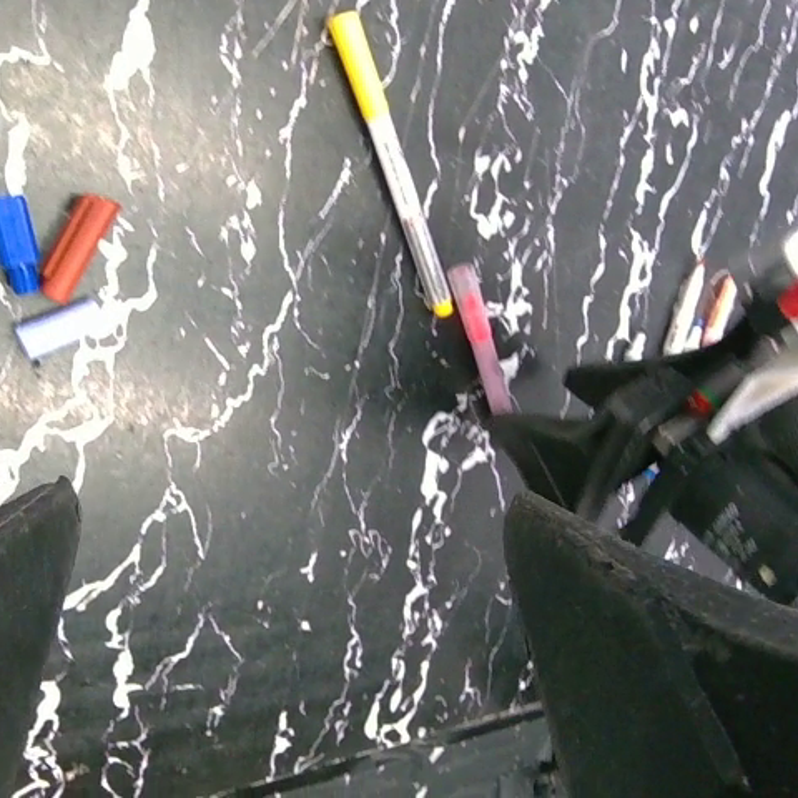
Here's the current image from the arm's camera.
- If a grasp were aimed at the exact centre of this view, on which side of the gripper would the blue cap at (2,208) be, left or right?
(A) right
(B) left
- (B)
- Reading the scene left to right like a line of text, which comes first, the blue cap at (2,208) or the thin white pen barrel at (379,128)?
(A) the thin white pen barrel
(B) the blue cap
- (B)
